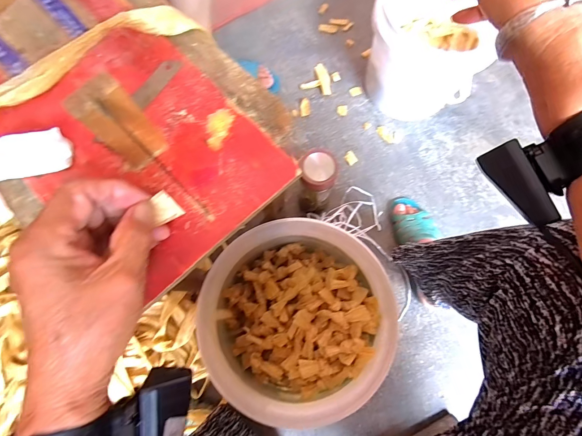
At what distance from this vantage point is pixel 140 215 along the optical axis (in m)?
0.201

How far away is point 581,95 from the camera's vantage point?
0.199 m

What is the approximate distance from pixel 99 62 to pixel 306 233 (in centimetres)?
32.4

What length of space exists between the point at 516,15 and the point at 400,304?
1.812 feet

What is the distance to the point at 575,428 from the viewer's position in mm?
249

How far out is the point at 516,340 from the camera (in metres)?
0.285

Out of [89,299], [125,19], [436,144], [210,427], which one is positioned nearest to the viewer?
[89,299]

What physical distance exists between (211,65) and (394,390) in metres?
0.638

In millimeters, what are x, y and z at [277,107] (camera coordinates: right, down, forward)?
(-12, -100, 281)

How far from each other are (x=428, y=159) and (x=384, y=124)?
13.5cm

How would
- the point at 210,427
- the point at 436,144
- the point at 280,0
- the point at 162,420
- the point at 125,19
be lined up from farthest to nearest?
1. the point at 280,0
2. the point at 436,144
3. the point at 210,427
4. the point at 125,19
5. the point at 162,420

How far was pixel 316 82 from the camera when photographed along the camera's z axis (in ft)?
2.587

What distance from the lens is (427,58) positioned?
2.293 ft

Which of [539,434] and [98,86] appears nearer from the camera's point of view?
[98,86]

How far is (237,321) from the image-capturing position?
0.528 m

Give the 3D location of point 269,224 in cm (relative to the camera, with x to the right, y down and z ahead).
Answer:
(-3.2, 1.0, 47.0)

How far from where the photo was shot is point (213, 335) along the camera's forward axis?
17.53 inches

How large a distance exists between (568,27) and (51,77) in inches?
15.23

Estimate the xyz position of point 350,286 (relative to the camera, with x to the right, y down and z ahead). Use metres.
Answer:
(0.090, 0.103, 0.467)

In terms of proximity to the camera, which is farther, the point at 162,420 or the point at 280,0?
the point at 280,0

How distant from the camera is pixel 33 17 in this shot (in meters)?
0.269

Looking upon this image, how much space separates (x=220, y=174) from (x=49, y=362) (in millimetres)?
158

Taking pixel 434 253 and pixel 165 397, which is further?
pixel 434 253
